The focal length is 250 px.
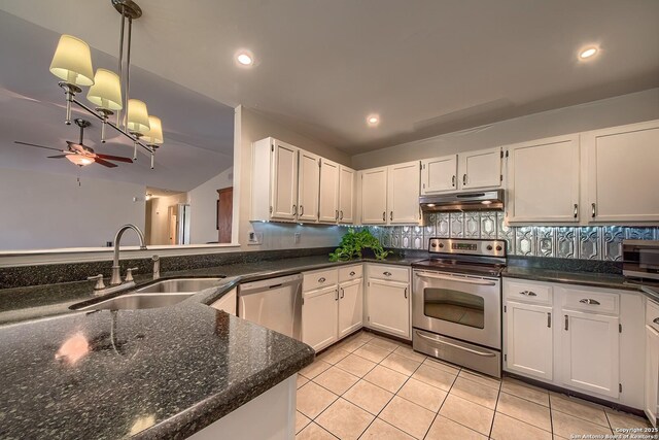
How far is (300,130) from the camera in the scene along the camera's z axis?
10.2 feet

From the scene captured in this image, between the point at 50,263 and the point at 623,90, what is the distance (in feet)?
14.9

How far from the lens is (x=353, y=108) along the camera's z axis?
256 centimetres

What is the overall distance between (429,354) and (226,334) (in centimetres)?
240

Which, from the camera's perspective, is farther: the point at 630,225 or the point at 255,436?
the point at 630,225

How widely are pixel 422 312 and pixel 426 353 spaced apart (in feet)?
1.34

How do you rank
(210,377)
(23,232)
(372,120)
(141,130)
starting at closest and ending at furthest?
(210,377) < (141,130) < (372,120) < (23,232)

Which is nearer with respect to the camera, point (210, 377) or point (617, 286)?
point (210, 377)

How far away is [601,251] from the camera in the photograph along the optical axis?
7.32 ft

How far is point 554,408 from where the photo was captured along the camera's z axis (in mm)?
1790

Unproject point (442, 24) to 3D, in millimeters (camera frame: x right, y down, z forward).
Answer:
(692, -1200, 1513)

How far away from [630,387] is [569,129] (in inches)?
86.9

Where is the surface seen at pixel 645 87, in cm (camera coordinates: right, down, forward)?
(268, -113, 209)

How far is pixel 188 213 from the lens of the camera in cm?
662

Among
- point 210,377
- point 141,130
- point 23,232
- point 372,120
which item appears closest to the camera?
point 210,377

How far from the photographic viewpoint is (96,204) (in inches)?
214

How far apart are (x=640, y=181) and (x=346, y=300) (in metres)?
2.68

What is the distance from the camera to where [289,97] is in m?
2.36

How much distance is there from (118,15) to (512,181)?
3.32 meters

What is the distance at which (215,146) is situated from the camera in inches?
167

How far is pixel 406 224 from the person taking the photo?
311cm

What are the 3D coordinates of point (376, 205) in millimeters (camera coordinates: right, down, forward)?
(639, -197, 3363)
